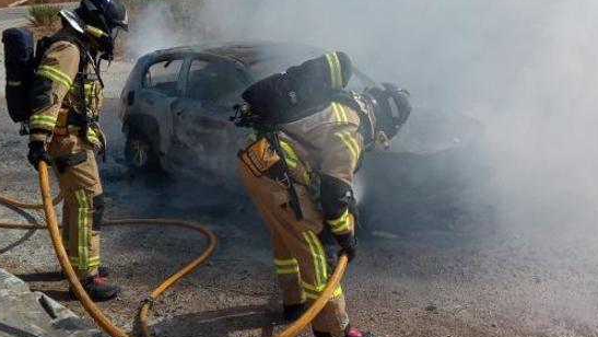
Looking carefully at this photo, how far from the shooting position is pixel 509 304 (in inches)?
164

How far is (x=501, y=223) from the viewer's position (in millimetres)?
5362

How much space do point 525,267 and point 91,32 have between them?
318cm

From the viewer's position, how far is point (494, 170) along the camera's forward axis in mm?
6000

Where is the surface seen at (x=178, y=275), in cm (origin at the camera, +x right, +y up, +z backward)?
(-76, -68, -434)

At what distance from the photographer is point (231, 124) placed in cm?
567

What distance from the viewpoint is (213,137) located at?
19.0 ft

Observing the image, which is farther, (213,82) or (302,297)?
(213,82)

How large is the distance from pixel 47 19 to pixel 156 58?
1079 centimetres

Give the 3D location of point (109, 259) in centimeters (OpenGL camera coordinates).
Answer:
(-136, -65, -487)

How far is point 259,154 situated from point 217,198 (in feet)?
8.86

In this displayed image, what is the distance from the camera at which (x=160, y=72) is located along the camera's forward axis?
665 cm

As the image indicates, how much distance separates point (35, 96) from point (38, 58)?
12.3 inches

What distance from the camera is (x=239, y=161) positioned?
363 centimetres

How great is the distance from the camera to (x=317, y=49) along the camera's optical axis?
246 inches

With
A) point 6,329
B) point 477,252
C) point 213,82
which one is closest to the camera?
point 6,329

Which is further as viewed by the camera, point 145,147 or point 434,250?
point 145,147

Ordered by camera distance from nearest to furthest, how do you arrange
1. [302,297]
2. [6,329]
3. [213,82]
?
1. [6,329]
2. [302,297]
3. [213,82]

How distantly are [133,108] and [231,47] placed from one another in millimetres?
1198

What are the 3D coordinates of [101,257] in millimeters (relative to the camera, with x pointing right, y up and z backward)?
(-1437, -647, -4925)

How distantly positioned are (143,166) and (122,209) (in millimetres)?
900

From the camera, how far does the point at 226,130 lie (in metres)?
5.69
